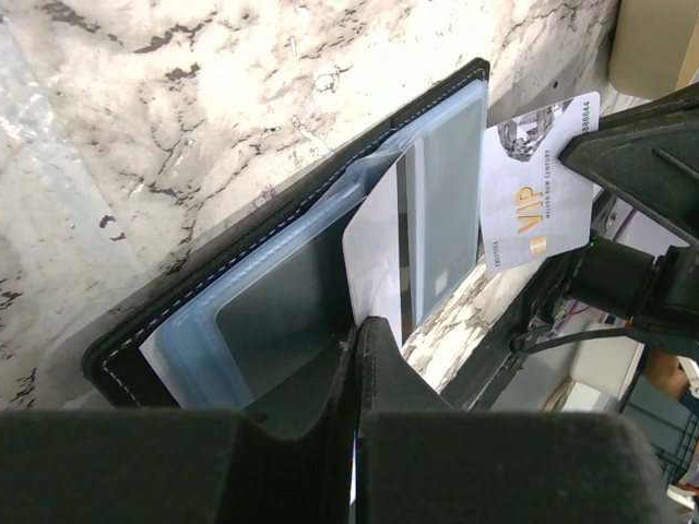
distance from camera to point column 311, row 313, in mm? Roughly 138 mm.
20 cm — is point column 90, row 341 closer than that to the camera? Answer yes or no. Yes.
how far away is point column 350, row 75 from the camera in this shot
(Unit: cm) Roughly 12.4 cm.
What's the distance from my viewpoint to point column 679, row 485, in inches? Roughly 84.4 in.
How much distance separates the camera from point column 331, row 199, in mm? Roughly 129 mm.
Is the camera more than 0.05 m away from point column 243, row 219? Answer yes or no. Yes.
